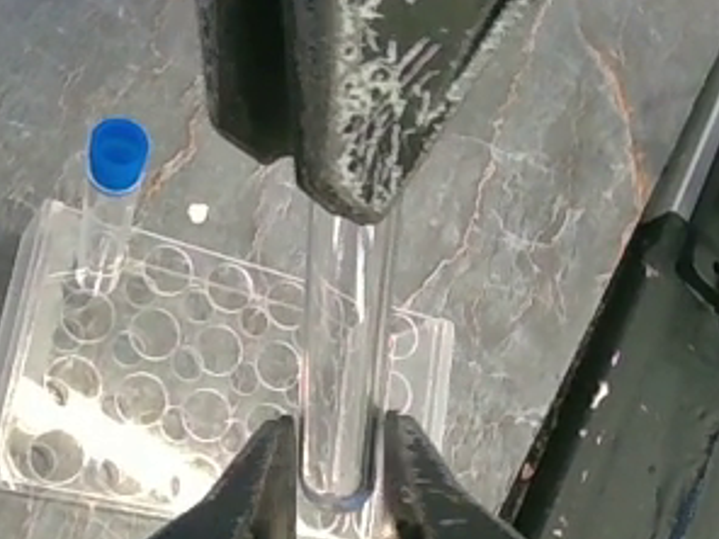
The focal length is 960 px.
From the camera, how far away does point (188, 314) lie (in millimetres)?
301

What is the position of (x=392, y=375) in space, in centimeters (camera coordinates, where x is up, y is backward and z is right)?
(-3.7, -33.0, 1.1)

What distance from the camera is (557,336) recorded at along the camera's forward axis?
37.5 centimetres

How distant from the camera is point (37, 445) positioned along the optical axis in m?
0.269

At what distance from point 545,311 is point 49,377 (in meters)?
0.192

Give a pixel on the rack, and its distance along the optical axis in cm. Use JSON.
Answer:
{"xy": [214, 379], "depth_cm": 29.9}

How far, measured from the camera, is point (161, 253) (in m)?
0.303

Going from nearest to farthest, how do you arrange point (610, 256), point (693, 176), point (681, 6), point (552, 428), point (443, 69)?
point (443, 69) < point (552, 428) < point (610, 256) < point (693, 176) < point (681, 6)

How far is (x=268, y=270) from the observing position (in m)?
0.320

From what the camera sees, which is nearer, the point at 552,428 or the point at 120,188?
the point at 120,188

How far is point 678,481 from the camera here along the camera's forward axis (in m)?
0.384

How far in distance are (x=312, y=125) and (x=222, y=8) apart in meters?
0.019

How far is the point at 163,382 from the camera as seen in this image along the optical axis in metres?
0.291

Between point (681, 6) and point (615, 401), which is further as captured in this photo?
point (681, 6)

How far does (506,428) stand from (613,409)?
5.3 cm

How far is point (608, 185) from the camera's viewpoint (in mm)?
409

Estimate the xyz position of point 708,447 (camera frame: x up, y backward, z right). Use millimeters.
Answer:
(-75, -396, 146)

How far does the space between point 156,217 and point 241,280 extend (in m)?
0.034
